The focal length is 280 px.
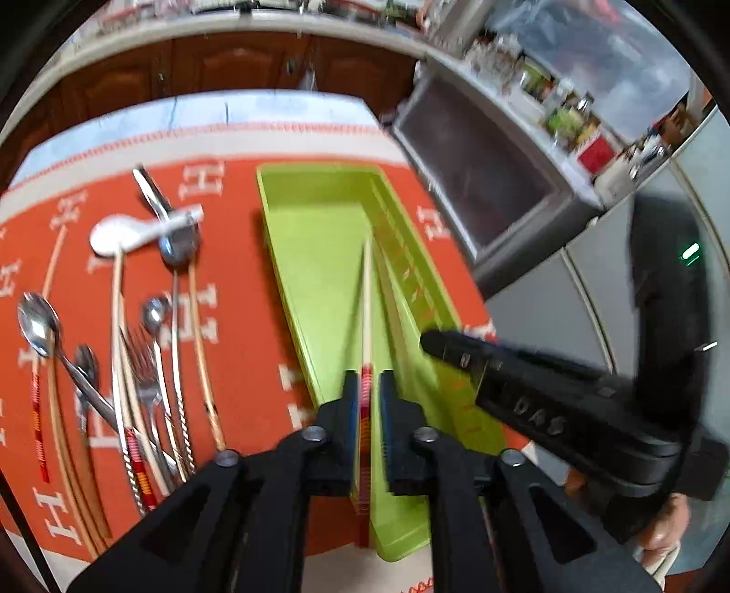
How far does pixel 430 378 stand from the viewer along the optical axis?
0.730 feet

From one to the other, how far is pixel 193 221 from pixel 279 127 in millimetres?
206

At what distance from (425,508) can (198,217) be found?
0.931 ft

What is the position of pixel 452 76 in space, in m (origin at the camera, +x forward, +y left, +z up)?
(0.536, -0.241, 0.625)

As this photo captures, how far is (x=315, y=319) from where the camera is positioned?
0.211 metres

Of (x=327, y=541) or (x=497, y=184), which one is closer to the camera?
(x=327, y=541)

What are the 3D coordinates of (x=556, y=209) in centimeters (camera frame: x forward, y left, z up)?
(44.2, -39.0, 19.9)

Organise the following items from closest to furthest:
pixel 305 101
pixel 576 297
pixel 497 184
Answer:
pixel 305 101, pixel 576 297, pixel 497 184

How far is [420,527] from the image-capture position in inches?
6.19

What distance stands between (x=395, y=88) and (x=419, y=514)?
1022mm

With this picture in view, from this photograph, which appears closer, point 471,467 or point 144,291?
point 471,467

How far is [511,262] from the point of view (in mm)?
610

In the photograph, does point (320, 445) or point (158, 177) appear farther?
point (158, 177)

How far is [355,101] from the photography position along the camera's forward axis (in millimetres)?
412

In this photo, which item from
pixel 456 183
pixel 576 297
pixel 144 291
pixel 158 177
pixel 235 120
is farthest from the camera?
pixel 456 183

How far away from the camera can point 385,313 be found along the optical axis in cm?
23.5

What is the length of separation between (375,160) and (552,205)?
1.277ft

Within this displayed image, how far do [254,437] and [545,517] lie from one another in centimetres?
16.9

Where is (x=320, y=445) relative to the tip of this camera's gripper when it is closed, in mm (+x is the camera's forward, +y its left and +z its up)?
(-57, 12, -5)

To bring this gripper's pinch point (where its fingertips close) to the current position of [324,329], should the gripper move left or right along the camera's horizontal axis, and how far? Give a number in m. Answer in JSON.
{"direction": "left", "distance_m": 0.029}

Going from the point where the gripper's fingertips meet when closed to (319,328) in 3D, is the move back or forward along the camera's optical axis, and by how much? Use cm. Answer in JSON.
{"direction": "forward", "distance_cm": 7.9}

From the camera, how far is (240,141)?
0.266 metres

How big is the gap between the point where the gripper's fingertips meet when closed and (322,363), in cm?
7.4

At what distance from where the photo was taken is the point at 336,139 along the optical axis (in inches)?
12.60

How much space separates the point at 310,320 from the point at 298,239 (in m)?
0.076

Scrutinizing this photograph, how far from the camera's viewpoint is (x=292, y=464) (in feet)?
0.211

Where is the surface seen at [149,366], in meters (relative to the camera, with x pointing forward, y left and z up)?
(0.151, 0.148, -0.040)
